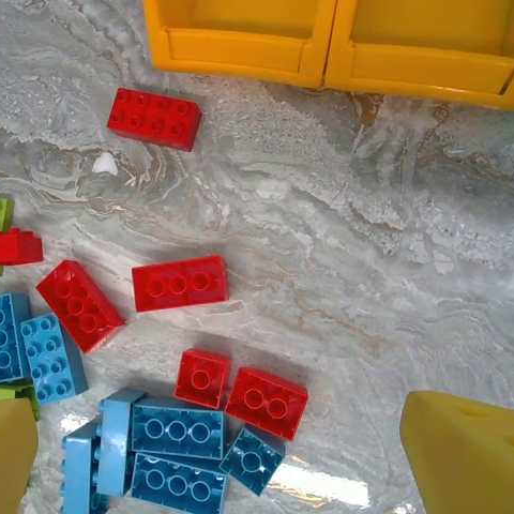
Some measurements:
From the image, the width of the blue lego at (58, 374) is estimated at 4 cm.
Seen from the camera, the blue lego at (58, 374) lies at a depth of 30 cm.
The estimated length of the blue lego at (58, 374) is 6 cm.
